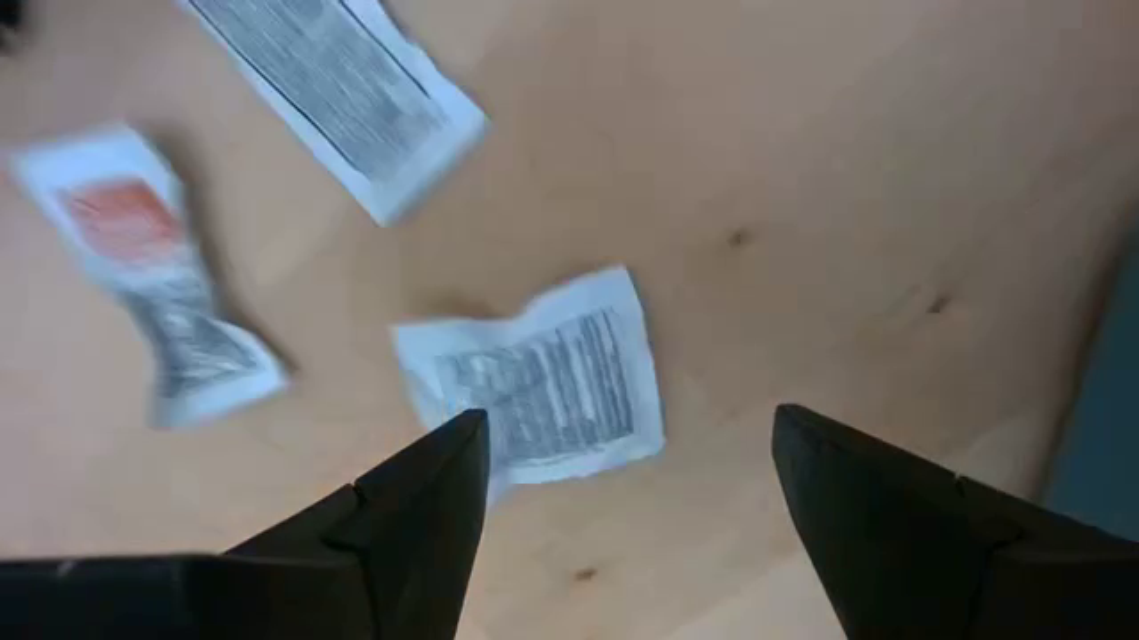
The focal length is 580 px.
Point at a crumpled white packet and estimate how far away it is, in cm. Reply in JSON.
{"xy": [536, 377], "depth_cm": 13.3}
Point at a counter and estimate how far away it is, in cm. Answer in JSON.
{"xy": [855, 198], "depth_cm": 12.0}
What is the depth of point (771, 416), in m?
0.14
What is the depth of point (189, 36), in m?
0.11
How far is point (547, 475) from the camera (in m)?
0.14
